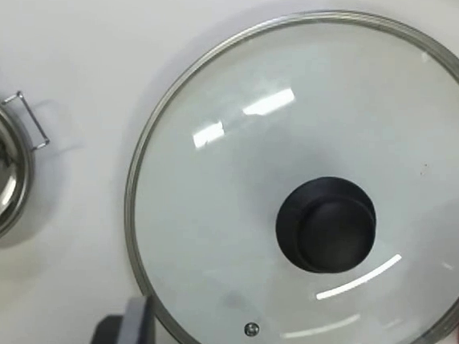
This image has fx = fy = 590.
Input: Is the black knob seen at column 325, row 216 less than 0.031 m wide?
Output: no
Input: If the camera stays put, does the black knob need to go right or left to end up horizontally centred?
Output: left
